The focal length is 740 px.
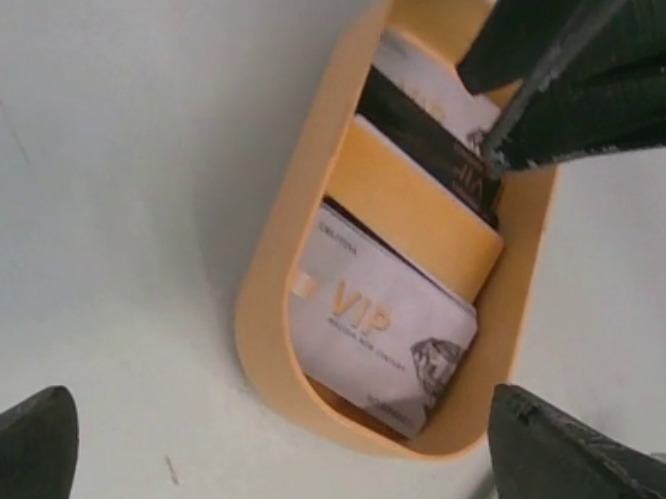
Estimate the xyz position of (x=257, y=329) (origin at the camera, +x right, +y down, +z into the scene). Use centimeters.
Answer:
(-2.6, 2.7, 24.6)

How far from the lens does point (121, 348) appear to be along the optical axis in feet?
0.797

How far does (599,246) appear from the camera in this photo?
396mm

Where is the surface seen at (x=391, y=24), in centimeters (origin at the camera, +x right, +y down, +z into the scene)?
(2.4, -9.3, 31.8)

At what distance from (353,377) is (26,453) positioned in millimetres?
170

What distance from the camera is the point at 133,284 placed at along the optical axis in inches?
9.83

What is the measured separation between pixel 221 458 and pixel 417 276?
0.101 meters

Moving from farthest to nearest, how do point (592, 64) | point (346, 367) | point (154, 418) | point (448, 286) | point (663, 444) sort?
point (663, 444), point (448, 286), point (346, 367), point (154, 418), point (592, 64)

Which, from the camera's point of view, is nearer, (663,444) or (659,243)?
(663,444)

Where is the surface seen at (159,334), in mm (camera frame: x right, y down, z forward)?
(-60, 30, 251)

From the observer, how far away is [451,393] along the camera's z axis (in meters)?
0.291

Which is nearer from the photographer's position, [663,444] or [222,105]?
[222,105]

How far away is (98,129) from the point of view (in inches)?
10.04

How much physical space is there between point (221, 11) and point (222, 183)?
70 mm

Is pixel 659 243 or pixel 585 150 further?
pixel 659 243

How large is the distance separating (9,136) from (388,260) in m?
0.140

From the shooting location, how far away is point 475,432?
26.6cm

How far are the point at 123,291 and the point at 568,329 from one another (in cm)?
22.5

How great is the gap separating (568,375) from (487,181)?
0.108m

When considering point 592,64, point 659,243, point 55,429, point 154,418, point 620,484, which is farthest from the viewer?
point 659,243

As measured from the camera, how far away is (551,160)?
0.766 feet

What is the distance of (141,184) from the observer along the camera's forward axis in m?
0.260

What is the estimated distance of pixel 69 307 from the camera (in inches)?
9.29
